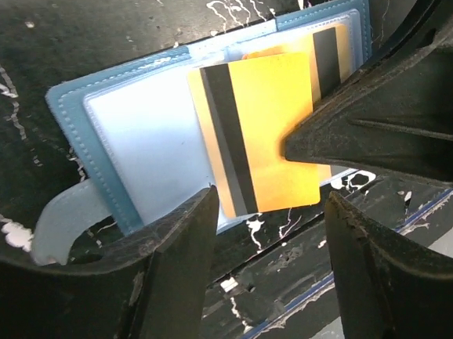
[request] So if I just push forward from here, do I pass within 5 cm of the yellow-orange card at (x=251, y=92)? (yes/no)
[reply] yes
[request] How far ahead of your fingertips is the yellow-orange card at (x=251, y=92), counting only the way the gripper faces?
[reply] 4.1 cm more.
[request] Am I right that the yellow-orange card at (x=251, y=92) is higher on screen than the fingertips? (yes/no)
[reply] Yes.
